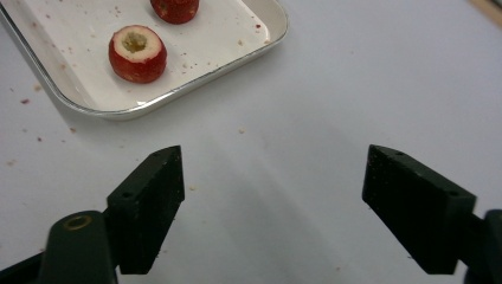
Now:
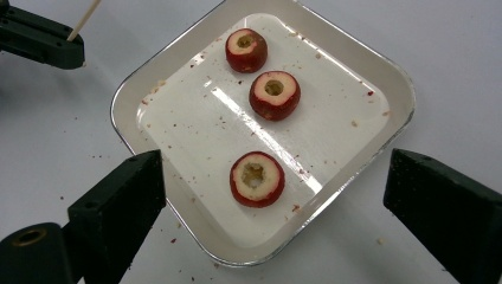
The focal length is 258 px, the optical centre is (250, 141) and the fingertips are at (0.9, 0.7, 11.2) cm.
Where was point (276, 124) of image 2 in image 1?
[171, 26]
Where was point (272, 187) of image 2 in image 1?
[152, 54]
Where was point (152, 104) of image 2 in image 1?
out of view
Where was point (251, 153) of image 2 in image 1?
[137, 25]
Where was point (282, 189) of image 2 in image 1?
[161, 64]
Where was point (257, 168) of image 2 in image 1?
[141, 44]
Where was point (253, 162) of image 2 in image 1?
[138, 32]
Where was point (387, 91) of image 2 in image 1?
[270, 26]
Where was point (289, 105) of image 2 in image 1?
[185, 4]
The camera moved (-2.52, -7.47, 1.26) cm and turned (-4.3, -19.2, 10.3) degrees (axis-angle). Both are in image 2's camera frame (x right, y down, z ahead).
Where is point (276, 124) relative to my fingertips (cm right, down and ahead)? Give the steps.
Same point in image 1: (171, 26)
Lens distortion: small
With the camera's turn undone = (171, 26) rotated by (4.3, 19.2, -10.3) degrees = (238, 17)
Shift in y = 17 - 124 = -107 px
Pixels from centre = 17 - 141 = -124 px
Depth = (focal length × move down - pixels from centre × move ahead) / shift = (258 × (-7.47) - (-124) × 1.26) / (-107) = (-1927.26 - (-156.24)) / (-107) = -1771.02 / (-107) = 16.6 cm
Right of the camera = (x - centre x) × depth / focal length = (276 - 250) × 16.6 / 258 = 1.7 cm
Down from the camera = (y - centre y) × depth / focal length = (124 - 141) × 16.6 / 258 = -1.1 cm
From the fingertips = (right, down, depth) - fingertips = (1.7, -1.1, 16.6) - (0.9, 0.7, 11.2) = (0.8, -1.8, 5.4) cm
Would the fingertips close on that exact spot? no
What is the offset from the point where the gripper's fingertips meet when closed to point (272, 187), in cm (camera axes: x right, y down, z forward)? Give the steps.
Same point in image 1: (152, 54)
Lens distortion: small
With the camera's turn undone = (152, 54) rotated by (4.3, 19.2, -10.3) degrees = (227, 50)
Shift in y = 50 - 187 = -137 px
Pixels from centre = 50 - 141 = -91 px
Depth = (focal length × move down - pixels from centre × move ahead) / shift = (258 × (-7.47) - (-91) × 1.26) / (-137) = (-1927.26 - (-114.66)) / (-137) = -1812.6 / (-137) = 13.2 cm
Right of the camera = (x - centre x) × depth / focal length = (272 - 250) × 13.2 / 258 = 1.1 cm
Down from the camera = (y - centre y) × depth / focal length = (187 - 141) × 13.2 / 258 = 2.4 cm
From the fingertips = (right, down, depth) - fingertips = (1.1, 2.4, 13.2) - (0.9, 0.7, 11.2) = (0.2, 1.7, 2.0) cm
Would the fingertips close on that exact spot? no
